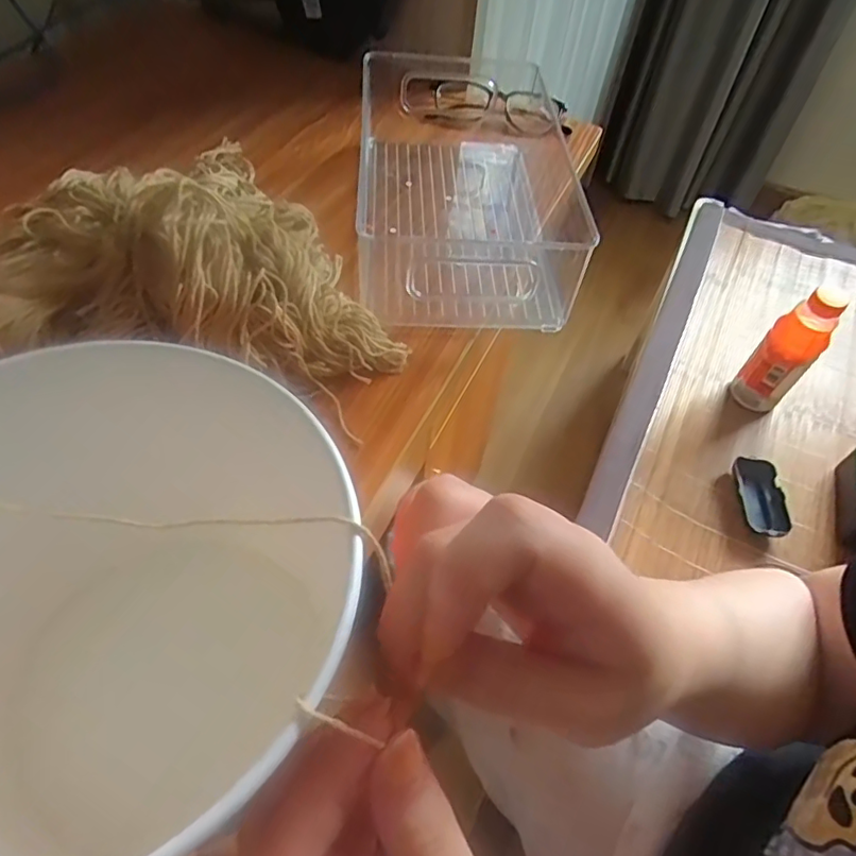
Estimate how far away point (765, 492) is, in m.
0.74
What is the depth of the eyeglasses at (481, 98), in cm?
58.9
